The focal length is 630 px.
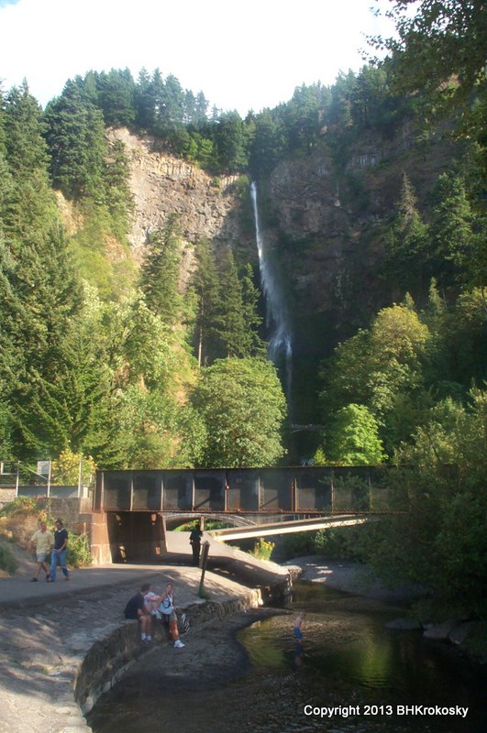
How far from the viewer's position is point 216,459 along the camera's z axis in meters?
45.0

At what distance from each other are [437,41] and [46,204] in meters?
47.3

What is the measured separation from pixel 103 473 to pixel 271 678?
62.7 ft

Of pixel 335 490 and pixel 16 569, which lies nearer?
pixel 16 569

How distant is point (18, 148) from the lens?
58.8m

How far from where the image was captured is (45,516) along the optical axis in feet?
95.7

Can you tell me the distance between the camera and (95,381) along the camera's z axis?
3869 centimetres

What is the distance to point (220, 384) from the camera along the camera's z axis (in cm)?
4838

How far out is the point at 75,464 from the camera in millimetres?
34719

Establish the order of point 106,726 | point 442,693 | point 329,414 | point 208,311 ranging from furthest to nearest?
1. point 208,311
2. point 329,414
3. point 442,693
4. point 106,726

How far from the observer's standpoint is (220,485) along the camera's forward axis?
31.2m

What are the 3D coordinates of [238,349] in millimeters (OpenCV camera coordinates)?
(-460, -1703, 63125)

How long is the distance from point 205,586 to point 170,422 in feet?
54.6

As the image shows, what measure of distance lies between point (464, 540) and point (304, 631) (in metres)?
7.92

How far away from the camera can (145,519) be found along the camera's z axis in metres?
37.3

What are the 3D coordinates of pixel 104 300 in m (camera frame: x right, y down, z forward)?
(-12.92, -6.16, 58.28)

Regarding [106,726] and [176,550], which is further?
[176,550]

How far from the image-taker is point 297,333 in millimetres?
72312

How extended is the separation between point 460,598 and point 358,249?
5896cm

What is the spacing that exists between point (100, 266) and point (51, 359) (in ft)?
75.7

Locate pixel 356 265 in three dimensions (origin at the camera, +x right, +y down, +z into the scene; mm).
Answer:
(12894, -11583, 71875)

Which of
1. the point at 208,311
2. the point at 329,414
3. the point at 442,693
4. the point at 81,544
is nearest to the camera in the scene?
the point at 442,693
